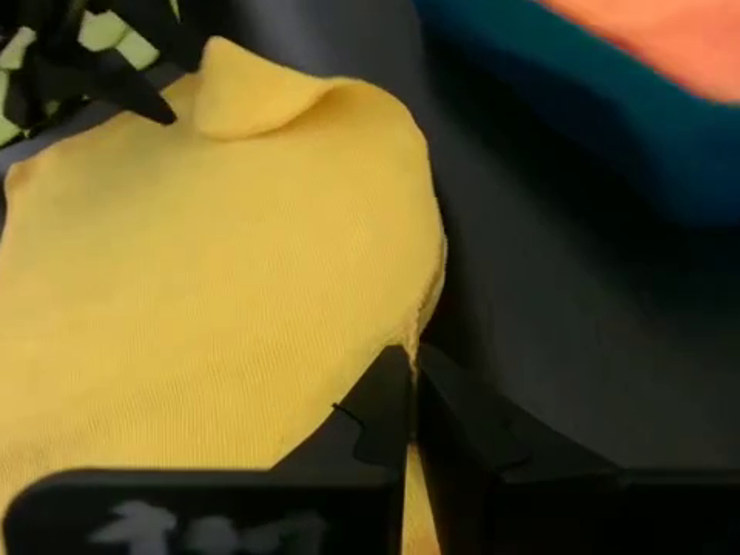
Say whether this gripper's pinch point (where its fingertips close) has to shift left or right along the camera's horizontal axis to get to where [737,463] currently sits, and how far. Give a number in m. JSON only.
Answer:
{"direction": "right", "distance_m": 0.102}

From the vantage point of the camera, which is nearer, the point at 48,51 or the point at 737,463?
the point at 737,463

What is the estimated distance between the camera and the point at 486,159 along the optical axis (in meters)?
0.244

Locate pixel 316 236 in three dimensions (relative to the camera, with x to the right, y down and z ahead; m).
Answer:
(-0.027, -0.020, 0.248)

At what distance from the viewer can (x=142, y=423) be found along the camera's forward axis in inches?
8.65

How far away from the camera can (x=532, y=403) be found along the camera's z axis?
0.177m

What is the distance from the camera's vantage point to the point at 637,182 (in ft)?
0.630

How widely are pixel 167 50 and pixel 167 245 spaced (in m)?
0.121

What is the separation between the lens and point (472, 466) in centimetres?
6.5

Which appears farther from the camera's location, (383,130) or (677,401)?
(383,130)

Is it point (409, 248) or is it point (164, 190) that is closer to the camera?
point (409, 248)

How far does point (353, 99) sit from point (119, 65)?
16.4 centimetres

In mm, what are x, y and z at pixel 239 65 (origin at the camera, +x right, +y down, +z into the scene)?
(-85, -137, 320)

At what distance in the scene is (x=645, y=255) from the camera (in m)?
0.193

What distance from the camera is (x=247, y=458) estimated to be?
197 millimetres

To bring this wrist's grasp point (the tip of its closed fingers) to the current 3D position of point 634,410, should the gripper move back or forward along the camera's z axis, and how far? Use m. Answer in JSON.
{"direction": "forward", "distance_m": 0.056}

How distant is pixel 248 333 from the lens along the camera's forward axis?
0.752ft

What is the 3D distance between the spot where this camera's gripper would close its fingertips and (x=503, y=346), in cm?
9.3

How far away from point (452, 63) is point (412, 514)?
0.244 meters

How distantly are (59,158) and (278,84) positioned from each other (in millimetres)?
194

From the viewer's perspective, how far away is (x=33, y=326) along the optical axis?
277 millimetres

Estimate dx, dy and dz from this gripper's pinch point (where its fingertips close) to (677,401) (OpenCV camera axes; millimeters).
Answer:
(92, 21, 53)

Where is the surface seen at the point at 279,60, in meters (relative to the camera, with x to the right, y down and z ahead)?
(-0.065, -0.156, 0.357)

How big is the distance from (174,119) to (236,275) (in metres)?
0.151

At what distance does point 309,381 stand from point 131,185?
0.204 metres

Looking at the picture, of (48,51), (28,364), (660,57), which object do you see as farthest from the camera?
(48,51)

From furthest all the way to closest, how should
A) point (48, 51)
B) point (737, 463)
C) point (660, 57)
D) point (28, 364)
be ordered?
point (48, 51) → point (28, 364) → point (660, 57) → point (737, 463)
